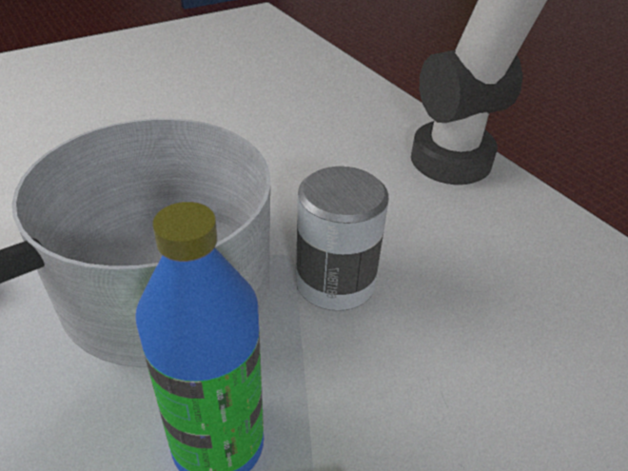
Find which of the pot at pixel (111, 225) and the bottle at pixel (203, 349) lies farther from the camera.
the pot
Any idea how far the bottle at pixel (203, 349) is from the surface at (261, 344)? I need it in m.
approximately 0.191 m
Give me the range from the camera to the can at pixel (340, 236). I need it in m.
approximately 0.444 m
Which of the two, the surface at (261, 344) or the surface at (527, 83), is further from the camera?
the surface at (527, 83)
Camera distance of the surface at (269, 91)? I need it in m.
approximately 0.816 m
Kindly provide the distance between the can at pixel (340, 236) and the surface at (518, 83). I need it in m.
approximately 0.300 m
